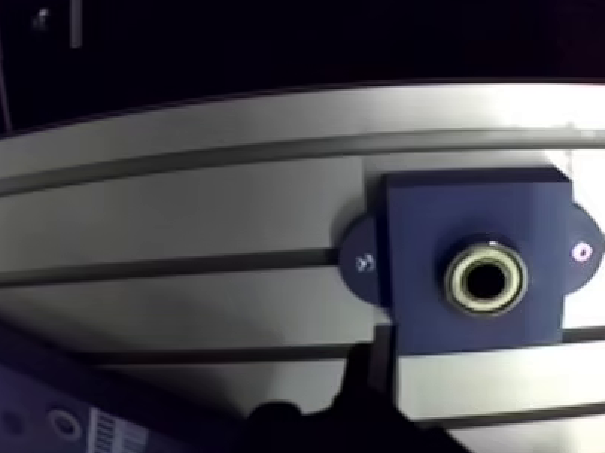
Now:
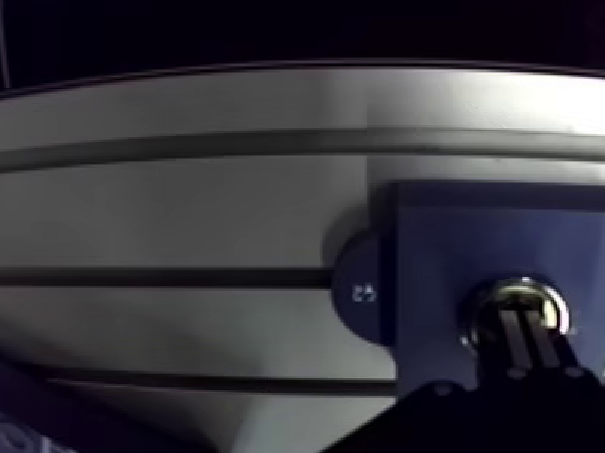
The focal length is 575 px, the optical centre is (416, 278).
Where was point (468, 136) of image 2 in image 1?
[440, 136]
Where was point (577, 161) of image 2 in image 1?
[526, 149]
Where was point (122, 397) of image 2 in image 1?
[163, 375]
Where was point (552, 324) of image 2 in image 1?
[516, 280]
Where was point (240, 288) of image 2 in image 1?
[264, 270]
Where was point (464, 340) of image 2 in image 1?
[448, 299]
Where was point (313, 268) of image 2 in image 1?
[322, 249]
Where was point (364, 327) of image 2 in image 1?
[367, 293]
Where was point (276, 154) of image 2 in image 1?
[290, 159]
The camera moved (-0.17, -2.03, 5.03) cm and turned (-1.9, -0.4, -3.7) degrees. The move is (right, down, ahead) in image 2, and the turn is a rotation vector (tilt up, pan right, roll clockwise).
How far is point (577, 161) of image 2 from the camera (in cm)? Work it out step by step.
Same point in image 1: (526, 149)
Lens distortion: too large to triangulate
Estimated depth ≈ 18.4 cm
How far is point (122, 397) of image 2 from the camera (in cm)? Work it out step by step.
Same point in image 1: (163, 375)
Lens distortion: too large to triangulate
Estimated depth ≈ 22.8 cm
